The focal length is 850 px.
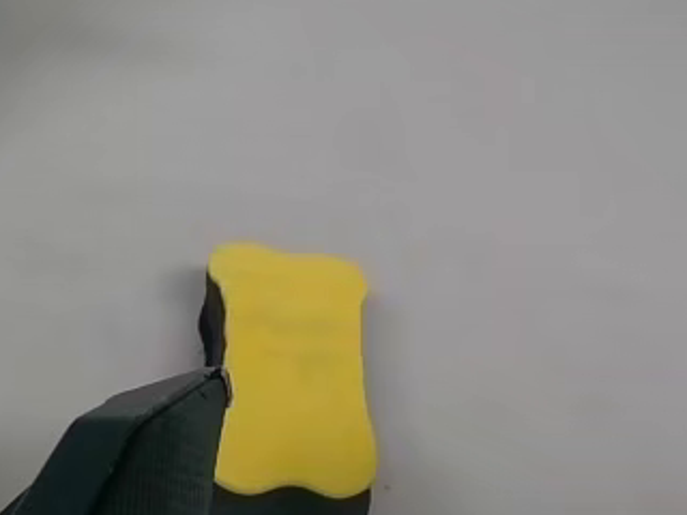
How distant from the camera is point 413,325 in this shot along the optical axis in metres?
0.22

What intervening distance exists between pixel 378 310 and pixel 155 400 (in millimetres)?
140

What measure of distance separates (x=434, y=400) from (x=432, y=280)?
0.152ft

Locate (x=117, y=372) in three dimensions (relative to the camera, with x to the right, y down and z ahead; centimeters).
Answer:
(-4.8, 2.5, 18.5)

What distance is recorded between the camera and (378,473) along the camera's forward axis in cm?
18.1

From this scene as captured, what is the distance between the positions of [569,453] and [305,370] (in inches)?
2.72

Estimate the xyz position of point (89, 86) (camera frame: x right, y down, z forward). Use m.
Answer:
(-0.076, -0.051, 0.266)

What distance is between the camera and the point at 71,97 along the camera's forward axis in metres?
0.26

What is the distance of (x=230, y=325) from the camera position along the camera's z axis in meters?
0.18

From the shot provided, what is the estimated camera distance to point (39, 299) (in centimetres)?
19.6

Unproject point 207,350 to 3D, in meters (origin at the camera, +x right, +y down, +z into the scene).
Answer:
(-0.030, 0.021, 0.191)

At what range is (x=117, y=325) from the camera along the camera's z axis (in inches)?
7.70

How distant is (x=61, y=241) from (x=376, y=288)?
3.13 inches

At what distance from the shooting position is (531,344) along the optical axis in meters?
0.23

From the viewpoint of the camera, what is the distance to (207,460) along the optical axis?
9.7cm

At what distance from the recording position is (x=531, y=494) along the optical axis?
0.613 ft
